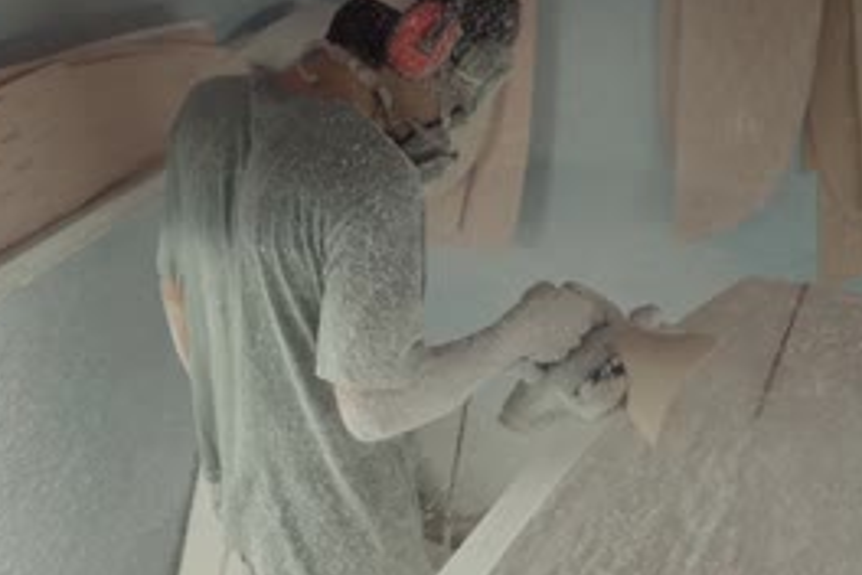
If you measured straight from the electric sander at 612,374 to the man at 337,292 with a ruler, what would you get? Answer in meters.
approx. 0.41 m
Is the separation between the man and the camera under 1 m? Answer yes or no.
no
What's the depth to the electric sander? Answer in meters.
approx. 1.75 m
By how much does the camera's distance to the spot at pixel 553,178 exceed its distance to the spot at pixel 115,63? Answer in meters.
approx. 0.56 m
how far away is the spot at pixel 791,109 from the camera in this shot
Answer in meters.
approx. 2.22 m
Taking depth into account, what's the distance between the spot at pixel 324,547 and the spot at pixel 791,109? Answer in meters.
approx. 1.07 m
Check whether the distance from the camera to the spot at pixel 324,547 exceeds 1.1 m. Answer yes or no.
yes
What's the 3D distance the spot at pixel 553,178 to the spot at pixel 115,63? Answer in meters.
approx. 0.90 m
